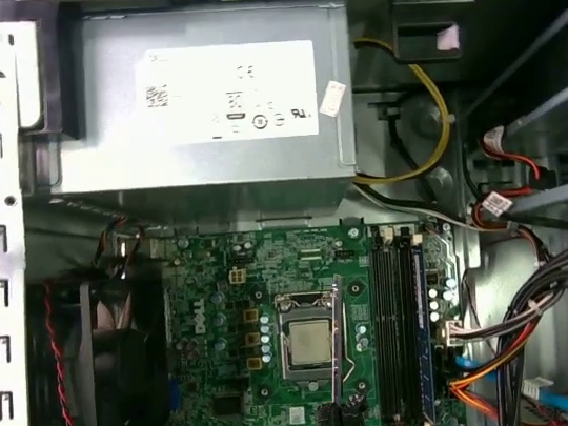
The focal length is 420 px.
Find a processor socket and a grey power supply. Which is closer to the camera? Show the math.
Processor socket: pixel (307, 348), depth: about 31.6 cm
Grey power supply: pixel (211, 95), depth: about 18.2 cm
Depths: 18.2 < 31.6
Answer: grey power supply
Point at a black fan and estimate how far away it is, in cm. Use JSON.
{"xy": [110, 363], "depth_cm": 20.1}
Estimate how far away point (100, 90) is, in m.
0.181
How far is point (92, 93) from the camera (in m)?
0.181
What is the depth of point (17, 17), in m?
0.169
